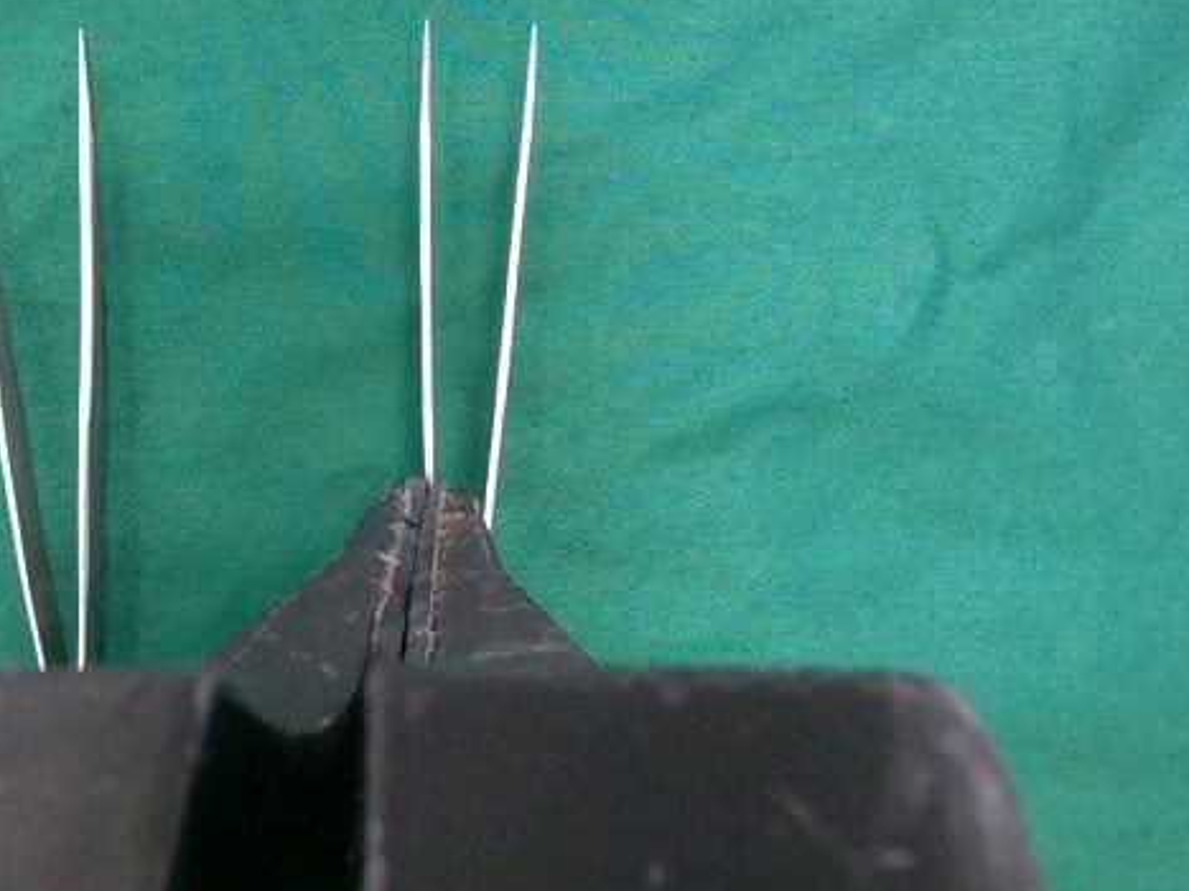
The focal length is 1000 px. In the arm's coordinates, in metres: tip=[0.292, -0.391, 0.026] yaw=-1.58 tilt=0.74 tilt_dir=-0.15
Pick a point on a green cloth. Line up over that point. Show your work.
Green cloth: pixel (907, 367)
Spot straight below the gripper: (426, 493)
Gap right in the image ≈ 0.078 m
Gap up in the image ≈ 0.020 m
Image right, in the arm's axes = (cos(yaw), sin(yaw)) = (cos(-1.58), sin(-1.58)) = (-0.009, -1.000)
Image up, in the arm's axes = (-sin(yaw), cos(yaw)) = (1.000, -0.009)
Move = gap right · image right + gap up · image up = 0.078 · (-0.009, -1.000) + 0.020 · (1.000, -0.009) = (0.019, -0.078) m
New position = tip + move = (0.292, -0.391) + (0.019, -0.078) = (0.311, -0.469) m
Length of the move = √(0.019² + (-0.078)²) = 0.080 m
Lined up to begin with (within 0.02 m)? 0.080 ≥ 0.02, so no
